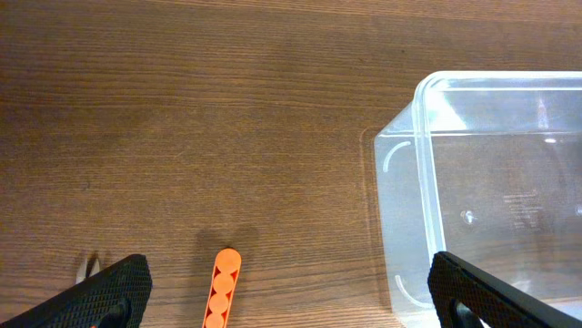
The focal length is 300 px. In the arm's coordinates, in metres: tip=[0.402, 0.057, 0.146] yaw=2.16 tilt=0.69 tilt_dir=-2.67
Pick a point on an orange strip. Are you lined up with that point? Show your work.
Orange strip: pixel (227, 262)
Going straight down, the gripper lands at: (271, 247)
Gap right in the picture: about -0.033 m
Gap up in the picture: about -0.010 m
Picture right, in the arm's axes = (cos(yaw), sin(yaw)) = (cos(2.16), sin(2.16)) = (-0.556, 0.831)
Picture up, in the arm's axes = (-sin(yaw), cos(yaw)) = (-0.831, -0.556)
Move = gap right * picture right + gap up * picture up = -0.033 * (-0.556, 0.831) + (-0.010) * (-0.831, -0.556) = (0.027, -0.022) m
Goal = tip + move = (0.402, 0.057) + (0.027, -0.022) = (0.429, 0.035) m
Distance to move = sqrt(0.027^2 + (-0.022)^2) = 0.035 m
Lined up (within 0.02 m)? 0.035 >= 0.02, so no
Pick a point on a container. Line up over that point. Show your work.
Container: pixel (477, 150)
Going straight down, the gripper lands at: (271, 247)
Gap right in the picture: about 0.200 m
Gap up in the picture: about 0.092 m
Picture right, in the arm's axes = (cos(yaw), sin(yaw)) = (cos(2.16), sin(2.16)) = (-0.556, 0.831)
Picture up, in the arm's axes = (-sin(yaw), cos(yaw)) = (-0.831, -0.556)
Move = gap right * picture right + gap up * picture up = 0.200 * (-0.556, 0.831) + 0.092 * (-0.831, -0.556) = (-0.188, 0.115) m
Goal = tip + move = (0.402, 0.057) + (-0.188, 0.115) = (0.214, 0.172) m
Distance to move = sqrt((-0.188)^2 + 0.115^2) = 0.220 m
Lined up already (within 0.02 m)? 0.220 >= 0.02, so no
